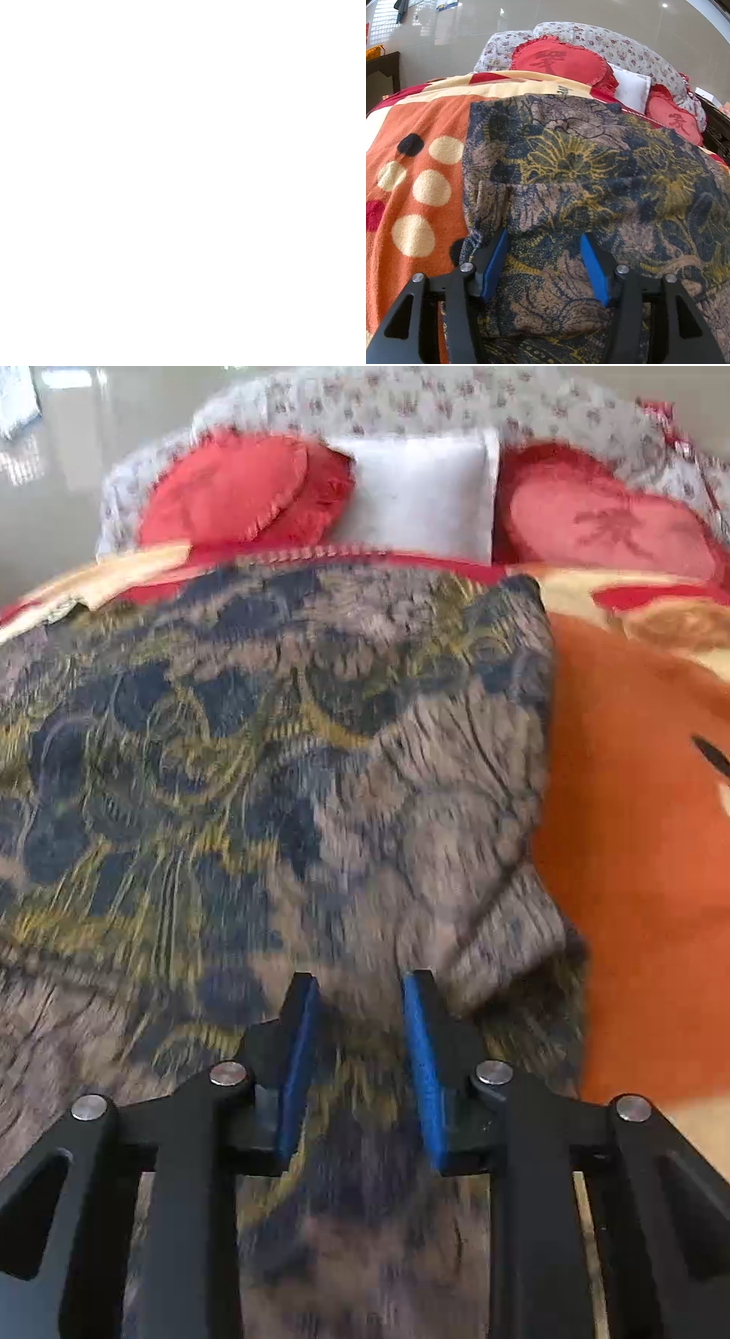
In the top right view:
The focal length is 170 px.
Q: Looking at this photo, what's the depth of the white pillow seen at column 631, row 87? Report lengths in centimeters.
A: Roughly 59.1 cm.
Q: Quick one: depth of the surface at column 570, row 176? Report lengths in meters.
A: Roughly 0.133 m.
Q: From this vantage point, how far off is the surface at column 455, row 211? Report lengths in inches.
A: Roughly 4.4 in.
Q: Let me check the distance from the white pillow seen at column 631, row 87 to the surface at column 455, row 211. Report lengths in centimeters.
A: Roughly 76.9 cm.
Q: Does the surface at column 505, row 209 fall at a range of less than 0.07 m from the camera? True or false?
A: False.
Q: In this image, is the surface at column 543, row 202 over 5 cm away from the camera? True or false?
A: True.
